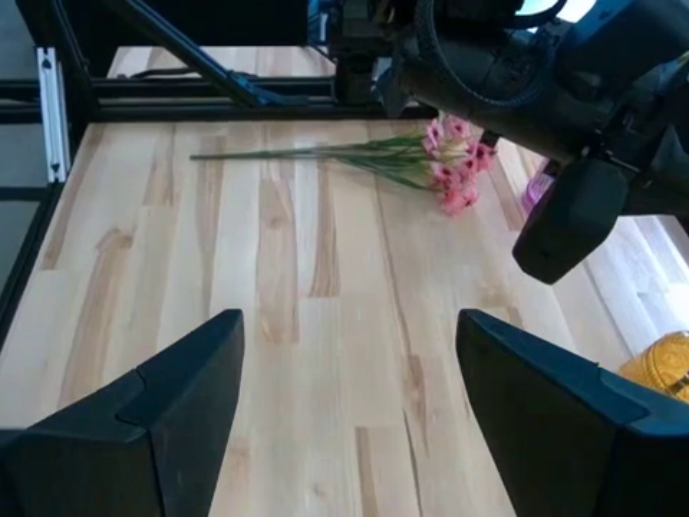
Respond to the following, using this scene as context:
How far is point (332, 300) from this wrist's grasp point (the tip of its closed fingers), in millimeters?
359

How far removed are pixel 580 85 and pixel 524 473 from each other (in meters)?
0.212

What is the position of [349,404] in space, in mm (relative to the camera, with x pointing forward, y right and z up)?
(408, 4, -127)

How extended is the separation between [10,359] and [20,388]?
3.3 cm

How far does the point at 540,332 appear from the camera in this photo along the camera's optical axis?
0.465m

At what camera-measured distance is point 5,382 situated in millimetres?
391

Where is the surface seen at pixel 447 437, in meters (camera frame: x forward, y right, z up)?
(0.397, 0.085, -0.150)

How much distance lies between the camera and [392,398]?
1.356ft

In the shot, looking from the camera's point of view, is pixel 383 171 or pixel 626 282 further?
pixel 383 171

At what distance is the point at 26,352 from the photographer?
0.408 metres

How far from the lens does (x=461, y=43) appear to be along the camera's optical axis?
25.1cm

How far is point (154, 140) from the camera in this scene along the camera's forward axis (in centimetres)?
58.9

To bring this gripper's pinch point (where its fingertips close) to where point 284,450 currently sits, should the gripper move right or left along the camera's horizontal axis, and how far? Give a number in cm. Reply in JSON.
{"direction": "left", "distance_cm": 5.3}

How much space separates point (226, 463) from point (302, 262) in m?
0.208

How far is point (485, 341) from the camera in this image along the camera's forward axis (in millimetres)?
95

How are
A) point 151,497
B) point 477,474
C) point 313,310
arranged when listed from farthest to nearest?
point 313,310 > point 477,474 > point 151,497

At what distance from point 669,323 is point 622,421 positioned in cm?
51.1

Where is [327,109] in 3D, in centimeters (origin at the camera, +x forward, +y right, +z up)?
(62.7, -2.3, 20.1)

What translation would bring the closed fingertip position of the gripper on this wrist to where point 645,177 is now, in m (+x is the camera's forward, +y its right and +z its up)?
(0.123, 0.142, 0.057)

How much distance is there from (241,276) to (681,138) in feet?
1.215

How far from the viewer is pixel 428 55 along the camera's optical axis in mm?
256

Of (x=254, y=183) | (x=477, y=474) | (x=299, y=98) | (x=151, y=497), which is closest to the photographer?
(x=151, y=497)

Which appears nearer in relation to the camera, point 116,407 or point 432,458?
point 116,407

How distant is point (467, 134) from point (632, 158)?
0.397 metres

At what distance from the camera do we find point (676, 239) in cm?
55.0

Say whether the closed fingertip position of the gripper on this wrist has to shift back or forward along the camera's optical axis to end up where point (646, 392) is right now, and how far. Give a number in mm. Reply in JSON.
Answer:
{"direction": "back", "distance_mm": 38}
